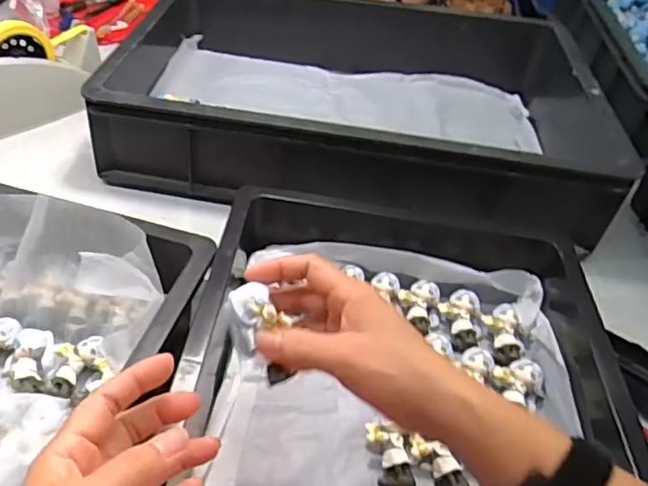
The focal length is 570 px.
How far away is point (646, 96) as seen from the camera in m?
0.71

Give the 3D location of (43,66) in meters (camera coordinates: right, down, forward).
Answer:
(-0.340, -0.215, 0.658)

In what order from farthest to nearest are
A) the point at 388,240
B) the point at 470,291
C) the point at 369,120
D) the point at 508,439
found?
the point at 369,120 → the point at 388,240 → the point at 470,291 → the point at 508,439

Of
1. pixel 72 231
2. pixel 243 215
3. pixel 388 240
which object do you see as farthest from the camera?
pixel 388 240

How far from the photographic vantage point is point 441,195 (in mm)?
623

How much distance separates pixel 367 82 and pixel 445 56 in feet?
0.38

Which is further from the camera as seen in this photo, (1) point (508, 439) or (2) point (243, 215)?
(2) point (243, 215)

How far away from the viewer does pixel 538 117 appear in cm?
82.5

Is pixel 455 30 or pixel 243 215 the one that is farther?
pixel 455 30

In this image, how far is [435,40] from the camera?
830mm

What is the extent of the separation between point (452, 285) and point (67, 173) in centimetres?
44.3

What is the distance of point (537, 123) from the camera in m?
0.82

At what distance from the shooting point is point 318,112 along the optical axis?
80.5 cm

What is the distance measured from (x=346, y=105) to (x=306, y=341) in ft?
1.83

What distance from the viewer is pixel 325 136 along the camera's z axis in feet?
1.99

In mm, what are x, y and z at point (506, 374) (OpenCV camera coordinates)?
(149, 109, 498)

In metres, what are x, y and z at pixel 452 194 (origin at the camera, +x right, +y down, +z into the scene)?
(0.133, -0.051, 0.621)

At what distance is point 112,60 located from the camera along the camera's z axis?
2.003 ft

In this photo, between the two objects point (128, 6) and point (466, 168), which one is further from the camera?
point (128, 6)

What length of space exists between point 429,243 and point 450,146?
0.12 meters

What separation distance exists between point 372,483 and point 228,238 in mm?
221

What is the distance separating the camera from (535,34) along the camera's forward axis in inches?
32.42

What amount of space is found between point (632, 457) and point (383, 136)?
34.9 centimetres
